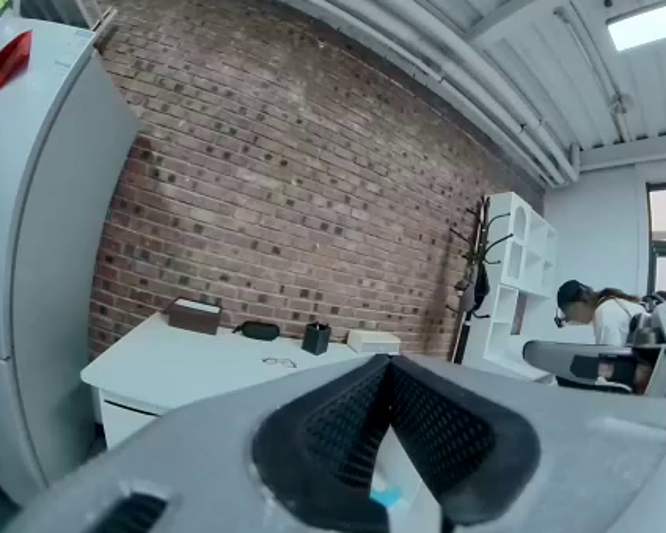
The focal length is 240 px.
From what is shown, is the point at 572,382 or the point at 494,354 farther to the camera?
the point at 494,354

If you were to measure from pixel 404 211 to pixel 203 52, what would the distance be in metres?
1.429

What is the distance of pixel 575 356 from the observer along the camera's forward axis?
132mm

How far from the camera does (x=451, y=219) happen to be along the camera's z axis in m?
1.517

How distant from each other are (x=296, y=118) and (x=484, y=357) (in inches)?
70.88

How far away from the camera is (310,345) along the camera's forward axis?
106.2cm

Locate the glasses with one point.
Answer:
(283, 362)

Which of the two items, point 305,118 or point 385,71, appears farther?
point 385,71

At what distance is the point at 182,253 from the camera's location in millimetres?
1016

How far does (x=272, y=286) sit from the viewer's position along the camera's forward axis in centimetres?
116.3

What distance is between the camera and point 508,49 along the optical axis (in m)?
1.004

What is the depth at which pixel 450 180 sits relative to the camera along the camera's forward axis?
4.868ft

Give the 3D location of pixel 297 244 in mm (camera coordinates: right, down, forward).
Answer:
(-175, -106, 1181)

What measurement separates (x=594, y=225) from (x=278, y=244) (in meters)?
2.855

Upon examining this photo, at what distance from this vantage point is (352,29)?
1.084m

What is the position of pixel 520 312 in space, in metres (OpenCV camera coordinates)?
(1.798, 0.501, 1.856)

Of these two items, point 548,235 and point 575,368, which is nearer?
point 575,368

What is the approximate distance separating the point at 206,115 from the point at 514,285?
2.095 meters
